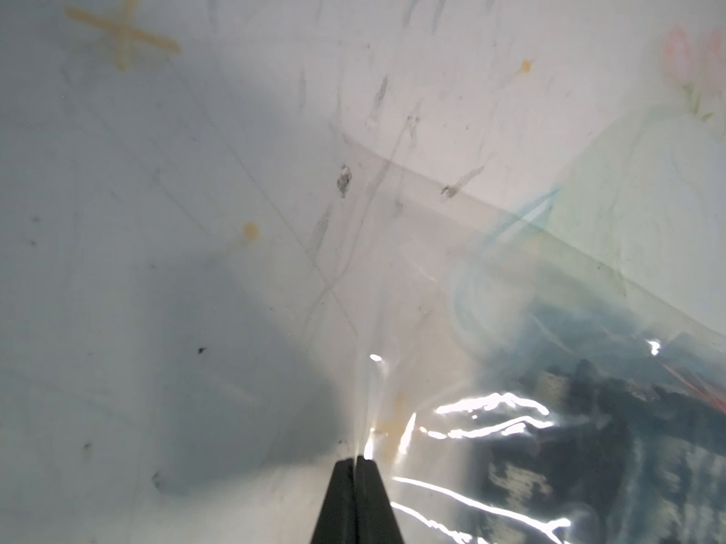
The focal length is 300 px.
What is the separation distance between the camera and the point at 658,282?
0.547 feet

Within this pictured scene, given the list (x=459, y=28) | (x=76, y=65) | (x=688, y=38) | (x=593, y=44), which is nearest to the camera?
(x=76, y=65)

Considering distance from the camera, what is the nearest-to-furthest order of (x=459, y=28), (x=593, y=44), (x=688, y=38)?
1. (x=459, y=28)
2. (x=593, y=44)
3. (x=688, y=38)

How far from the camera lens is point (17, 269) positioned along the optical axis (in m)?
0.07

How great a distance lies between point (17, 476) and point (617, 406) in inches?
8.85

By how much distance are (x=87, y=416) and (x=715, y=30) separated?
32.1 cm

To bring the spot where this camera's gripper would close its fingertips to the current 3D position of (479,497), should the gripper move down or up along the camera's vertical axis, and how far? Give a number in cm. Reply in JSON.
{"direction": "down", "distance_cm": 3.3}

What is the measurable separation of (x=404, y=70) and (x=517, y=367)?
4.66 inches

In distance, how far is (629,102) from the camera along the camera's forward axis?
0.15 meters

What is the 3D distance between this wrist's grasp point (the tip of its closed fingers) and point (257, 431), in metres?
0.03

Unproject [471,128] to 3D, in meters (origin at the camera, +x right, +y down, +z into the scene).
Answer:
(0.041, -0.051, 0.120)

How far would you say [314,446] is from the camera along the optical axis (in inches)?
3.94

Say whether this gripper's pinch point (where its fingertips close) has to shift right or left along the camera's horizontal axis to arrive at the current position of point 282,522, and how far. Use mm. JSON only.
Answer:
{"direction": "left", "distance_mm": 24}

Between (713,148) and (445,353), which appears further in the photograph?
(713,148)

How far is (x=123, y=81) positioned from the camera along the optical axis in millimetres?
80

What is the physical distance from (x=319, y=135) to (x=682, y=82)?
19.8 centimetres

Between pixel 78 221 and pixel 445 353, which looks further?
pixel 445 353

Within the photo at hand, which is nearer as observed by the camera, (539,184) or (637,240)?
(539,184)

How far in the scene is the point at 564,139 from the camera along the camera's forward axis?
0.454ft

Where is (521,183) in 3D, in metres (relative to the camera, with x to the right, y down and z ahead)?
(0.065, -0.034, 0.130)

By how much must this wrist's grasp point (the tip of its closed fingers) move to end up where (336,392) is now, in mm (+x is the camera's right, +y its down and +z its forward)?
(-7, -17, 10)

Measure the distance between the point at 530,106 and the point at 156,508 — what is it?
0.615ft

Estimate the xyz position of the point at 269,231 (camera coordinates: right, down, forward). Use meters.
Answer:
(-0.029, -0.011, 0.094)

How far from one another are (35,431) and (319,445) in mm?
76

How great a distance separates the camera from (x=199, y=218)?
0.09 m

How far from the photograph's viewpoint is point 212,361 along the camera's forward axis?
0.291 ft

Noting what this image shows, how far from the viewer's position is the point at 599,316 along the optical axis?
0.15 m
